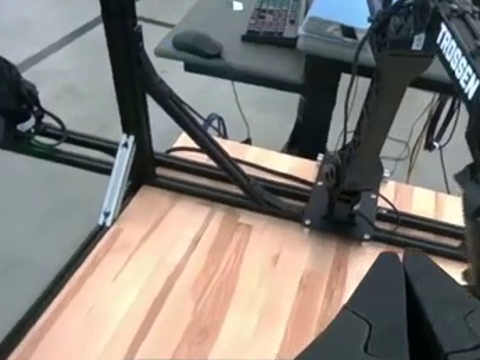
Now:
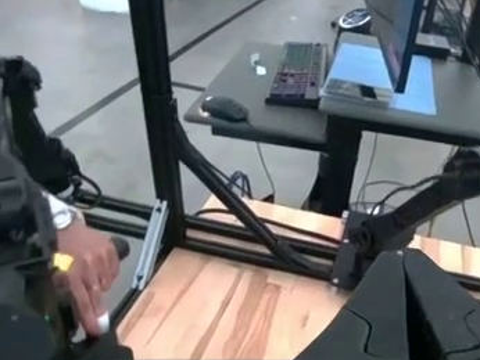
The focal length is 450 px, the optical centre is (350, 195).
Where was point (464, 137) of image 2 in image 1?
[444, 85]
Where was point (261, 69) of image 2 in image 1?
[238, 4]
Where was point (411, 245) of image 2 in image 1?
[384, 191]
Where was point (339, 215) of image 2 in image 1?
[314, 158]
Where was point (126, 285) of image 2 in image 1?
[93, 222]
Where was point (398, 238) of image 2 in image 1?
[371, 181]
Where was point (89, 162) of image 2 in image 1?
[58, 98]
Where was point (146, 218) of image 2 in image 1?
[112, 153]
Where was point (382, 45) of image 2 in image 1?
out of view
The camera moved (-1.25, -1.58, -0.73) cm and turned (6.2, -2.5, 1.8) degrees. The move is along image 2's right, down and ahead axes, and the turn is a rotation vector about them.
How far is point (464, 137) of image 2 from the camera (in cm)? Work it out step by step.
In image 1: (444, 85)
Lens distortion: small
With the camera's turn undone = (444, 85) rotated by (-6.2, 2.5, -1.8) degrees = (460, 131)
Parallax in y = 131 − 137 = -6 px, too small to triangulate
Depth by eye ≈ 108.2 cm
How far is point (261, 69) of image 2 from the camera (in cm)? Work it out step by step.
In image 1: (238, 4)
Lens distortion: small
With the camera's turn undone = (238, 4) rotated by (-6.2, 2.5, -1.8) degrees = (258, 64)
Parallax in y = 64 − 69 = -5 px, too small to triangulate
Depth by eye ≈ 139.5 cm
